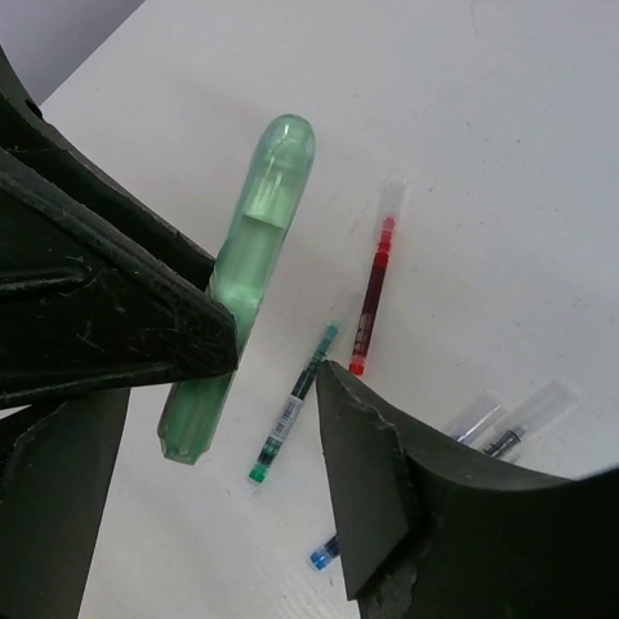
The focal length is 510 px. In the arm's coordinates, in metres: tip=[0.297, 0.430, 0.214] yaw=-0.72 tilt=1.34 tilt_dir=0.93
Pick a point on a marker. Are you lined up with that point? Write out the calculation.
Marker: at (303, 383)
Going straight down, the gripper lands at: (221, 373)
Gap right in the picture ≈ -0.014 m, ignoring height (the point only appears right of the landing spot because of the viewpoint)
Gap up in the picture ≈ 0.053 m
Picture right, in the arm's axes = (cos(yaw), sin(yaw)) = (cos(-0.72), sin(-0.72)) = (0.752, -0.659)
Picture up, in the arm's axes = (-sin(yaw), cos(yaw)) = (0.659, 0.752)
Move = gap right × picture right + gap up × picture up = -0.014 × (0.752, -0.659) + 0.053 × (0.659, 0.752) = (0.024, 0.049) m
Target = tip + move = (0.297, 0.430) + (0.024, 0.049) = (0.321, 0.479) m
Distance to move = √(0.024² + 0.049²) = 0.055 m
Lined up (within 0.02 m)? 0.055 ≥ 0.02, so no
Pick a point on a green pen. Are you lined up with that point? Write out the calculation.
Green pen: at (284, 155)
Going straight down, the gripper lands at: (221, 373)
Gap right in the picture ≈ 0.034 m
Gap up in the picture ≈ 0.028 m
Picture right, in the arm's axes = (cos(yaw), sin(yaw)) = (cos(-0.72), sin(-0.72)) = (0.752, -0.659)
Picture up, in the arm's axes = (-sin(yaw), cos(yaw)) = (0.659, 0.752)
Move = gap right × picture right + gap up × picture up = 0.034 × (0.752, -0.659) + 0.028 × (0.659, 0.752) = (0.044, -0.001) m
Target = tip + move = (0.297, 0.430) + (0.044, -0.001) = (0.341, 0.429) m
Distance to move = √(0.044² + (-0.001)²) = 0.044 m
Lined up (within 0.02 m)? 0.044 ≥ 0.02, so no
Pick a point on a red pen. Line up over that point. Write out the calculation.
Red pen: at (384, 248)
Going straight down, the gripper lands at: (221, 373)
Gap right in the picture ≈ 0.049 m
Gap up in the picture ≈ 0.143 m
Picture right, in the arm's axes = (cos(yaw), sin(yaw)) = (cos(-0.72), sin(-0.72)) = (0.752, -0.659)
Picture up, in the arm's axes = (-sin(yaw), cos(yaw)) = (0.659, 0.752)
Move = gap right × picture right + gap up × picture up = 0.049 × (0.752, -0.659) + 0.143 × (0.659, 0.752) = (0.131, 0.075) m
Target = tip + move = (0.297, 0.430) + (0.131, 0.075) = (0.428, 0.505) m
Distance to move = √(0.131² + 0.075²) = 0.151 m
Lined up to begin with (within 0.02 m)? 0.151 ≥ 0.02, so no
